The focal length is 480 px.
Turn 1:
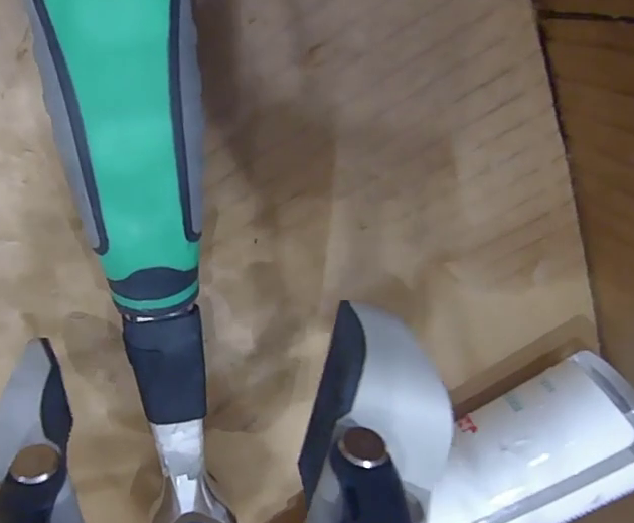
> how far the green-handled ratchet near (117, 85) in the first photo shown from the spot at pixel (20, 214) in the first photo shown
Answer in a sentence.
The 3D distance between the green-handled ratchet near (117, 85) in the first photo shown and the spot at pixel (20, 214) in the first photo shown comes to 0.061 m.
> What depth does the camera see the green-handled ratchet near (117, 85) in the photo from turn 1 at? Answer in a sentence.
The green-handled ratchet near (117, 85) in the photo from turn 1 has a depth from the camera of 0.076 m.
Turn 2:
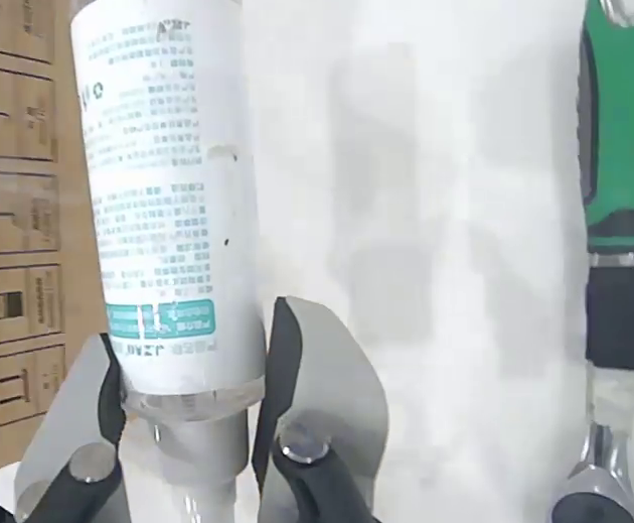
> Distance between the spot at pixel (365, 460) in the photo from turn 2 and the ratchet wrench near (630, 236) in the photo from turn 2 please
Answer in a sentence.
A string stretched from the spot at pixel (365, 460) in the photo from turn 2 to the ratchet wrench near (630, 236) in the photo from turn 2 would measure 0.125 m.
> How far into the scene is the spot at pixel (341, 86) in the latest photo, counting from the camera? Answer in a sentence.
The distance from the camera to the spot at pixel (341, 86) in the latest photo is 0.236 m.
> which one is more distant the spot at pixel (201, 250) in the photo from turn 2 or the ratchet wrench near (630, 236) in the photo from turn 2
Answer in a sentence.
Of the two, the spot at pixel (201, 250) in the photo from turn 2 and the ratchet wrench near (630, 236) in the photo from turn 2, the farther is the ratchet wrench near (630, 236) in the photo from turn 2.
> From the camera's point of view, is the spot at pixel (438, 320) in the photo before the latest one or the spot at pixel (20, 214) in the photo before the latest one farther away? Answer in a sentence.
Of the spot at pixel (20, 214) in the photo before the latest one and the spot at pixel (438, 320) in the photo before the latest one, the one with the larger depth is the spot at pixel (438, 320) in the photo before the latest one.
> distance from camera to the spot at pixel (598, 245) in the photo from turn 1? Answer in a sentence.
The depth of the spot at pixel (598, 245) in the photo from turn 1 is 0.147 m.
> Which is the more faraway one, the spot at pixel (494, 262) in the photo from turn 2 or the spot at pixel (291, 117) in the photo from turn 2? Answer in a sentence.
Of the spot at pixel (494, 262) in the photo from turn 2 and the spot at pixel (291, 117) in the photo from turn 2, the more distant from the viewpoint is the spot at pixel (291, 117) in the photo from turn 2.
